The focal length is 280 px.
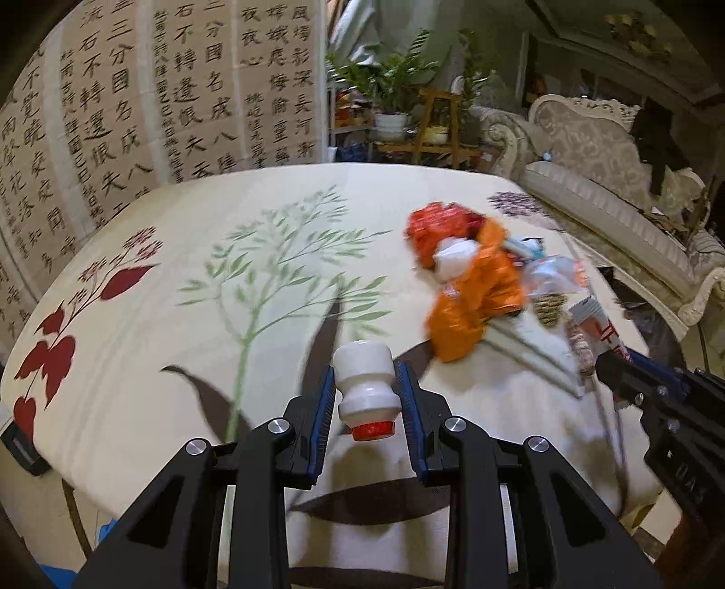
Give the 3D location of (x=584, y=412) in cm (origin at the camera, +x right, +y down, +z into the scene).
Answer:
(14.9, 7.3, 13.5)

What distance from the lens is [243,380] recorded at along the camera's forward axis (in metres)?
0.15

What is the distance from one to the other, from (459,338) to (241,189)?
0.38 m

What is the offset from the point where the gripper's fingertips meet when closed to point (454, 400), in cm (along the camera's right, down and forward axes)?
(5.2, 2.2, 2.0)

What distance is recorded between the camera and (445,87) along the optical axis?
49.33 inches

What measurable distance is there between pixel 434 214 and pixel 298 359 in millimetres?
161

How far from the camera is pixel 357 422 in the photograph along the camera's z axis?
0.326 ft

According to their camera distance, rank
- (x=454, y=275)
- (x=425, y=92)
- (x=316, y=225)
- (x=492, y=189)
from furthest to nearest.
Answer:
(x=425, y=92) → (x=492, y=189) → (x=316, y=225) → (x=454, y=275)

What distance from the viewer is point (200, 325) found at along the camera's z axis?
184 millimetres

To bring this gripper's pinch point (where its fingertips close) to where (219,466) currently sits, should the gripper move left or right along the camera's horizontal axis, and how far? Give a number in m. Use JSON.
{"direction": "left", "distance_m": 0.040}

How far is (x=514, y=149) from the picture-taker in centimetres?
123.6

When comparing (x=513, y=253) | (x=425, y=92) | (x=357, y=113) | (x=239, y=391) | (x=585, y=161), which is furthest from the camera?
(x=585, y=161)

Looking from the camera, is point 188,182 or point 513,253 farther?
point 188,182

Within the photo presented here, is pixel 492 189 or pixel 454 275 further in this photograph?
pixel 492 189

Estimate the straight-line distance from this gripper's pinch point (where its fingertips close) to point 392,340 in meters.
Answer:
0.06

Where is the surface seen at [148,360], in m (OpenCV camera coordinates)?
(-0.161, 0.041, 0.156)

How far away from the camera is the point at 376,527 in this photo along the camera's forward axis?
3.94 inches

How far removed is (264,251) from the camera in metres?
0.25

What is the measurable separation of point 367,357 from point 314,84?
3.558 ft

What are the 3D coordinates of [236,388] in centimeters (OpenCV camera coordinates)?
(-7.8, 5.1, 15.1)

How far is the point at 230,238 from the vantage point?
26.9 centimetres

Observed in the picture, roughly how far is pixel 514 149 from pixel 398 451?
1687 millimetres

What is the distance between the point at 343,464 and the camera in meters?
0.12

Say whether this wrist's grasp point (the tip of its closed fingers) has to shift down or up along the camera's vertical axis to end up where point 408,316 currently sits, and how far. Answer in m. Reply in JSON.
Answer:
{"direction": "up", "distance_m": 0.027}

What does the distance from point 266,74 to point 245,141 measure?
25.6 cm

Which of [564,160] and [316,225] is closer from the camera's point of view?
[316,225]
